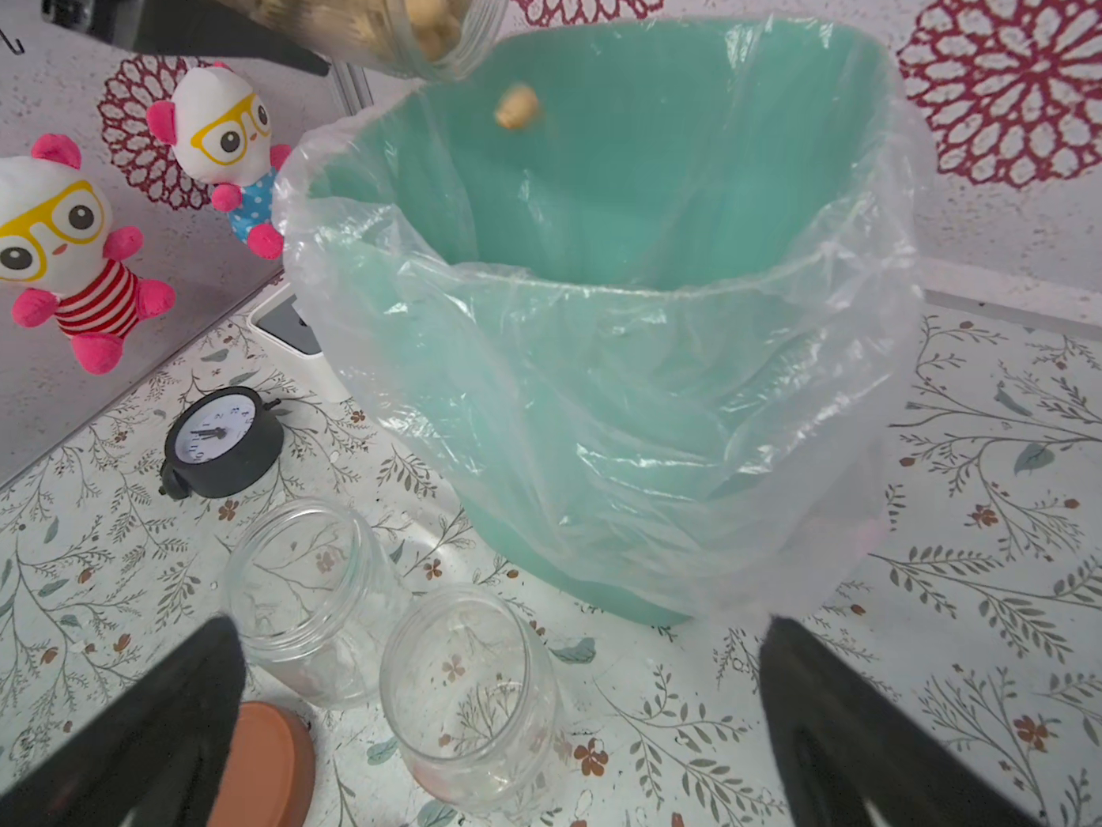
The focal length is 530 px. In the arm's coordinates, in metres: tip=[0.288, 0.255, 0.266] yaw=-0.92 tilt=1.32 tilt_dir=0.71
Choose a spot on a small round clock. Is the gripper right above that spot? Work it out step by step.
Small round clock: pixel (227, 433)
Going straight down, the gripper lands: below the picture
Gap right in the picture: about -0.293 m
Gap up in the picture: about 0.264 m
Picture right, in the arm's axes = (cos(yaw), sin(yaw)) = (cos(-0.92), sin(-0.92)) = (0.606, -0.796)
Picture up, in the arm's axes = (-sin(yaw), cos(yaw)) = (0.796, 0.606)
Move = gap right * picture right + gap up * picture up = -0.293 * (0.606, -0.796) + 0.264 * (0.796, 0.606) = (0.033, 0.393) m
Goal = tip + move = (0.288, 0.255) + (0.033, 0.393) = (0.321, 0.648) m
Length of the move = sqrt(0.033^2 + 0.393^2) = 0.394 m
Lined up (within 0.02 m)? 0.394 >= 0.02, so no
